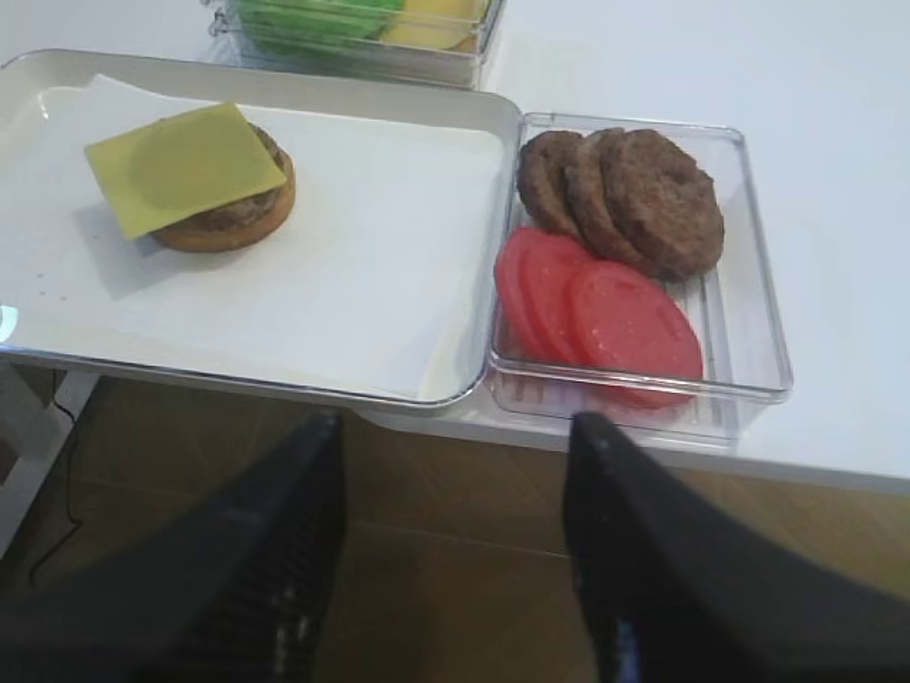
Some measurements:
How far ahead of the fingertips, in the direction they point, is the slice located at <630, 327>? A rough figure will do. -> approximately 22 cm
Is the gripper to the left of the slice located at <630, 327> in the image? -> yes
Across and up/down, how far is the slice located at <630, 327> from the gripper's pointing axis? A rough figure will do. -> right by 9 cm / down by 6 cm
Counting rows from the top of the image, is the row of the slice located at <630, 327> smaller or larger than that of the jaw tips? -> smaller
